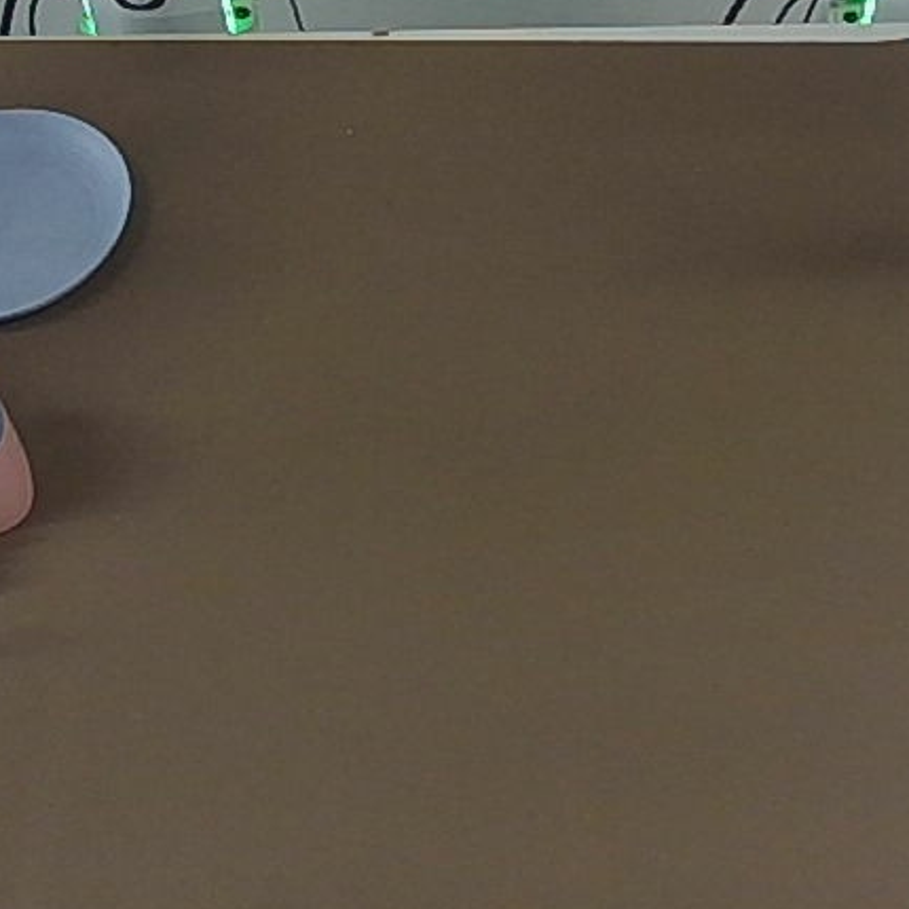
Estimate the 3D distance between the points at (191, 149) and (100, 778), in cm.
54.9
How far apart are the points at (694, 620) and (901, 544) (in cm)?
16.6
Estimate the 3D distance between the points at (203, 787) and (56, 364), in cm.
36.2
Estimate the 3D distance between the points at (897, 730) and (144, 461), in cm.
57.6
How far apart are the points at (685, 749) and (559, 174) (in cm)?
50.8
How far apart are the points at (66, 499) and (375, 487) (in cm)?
22.7
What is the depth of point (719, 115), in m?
1.204
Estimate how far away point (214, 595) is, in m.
0.920
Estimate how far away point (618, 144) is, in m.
1.175
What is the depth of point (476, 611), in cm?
91.7
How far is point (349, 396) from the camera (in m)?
1.016
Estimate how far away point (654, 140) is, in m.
1.178
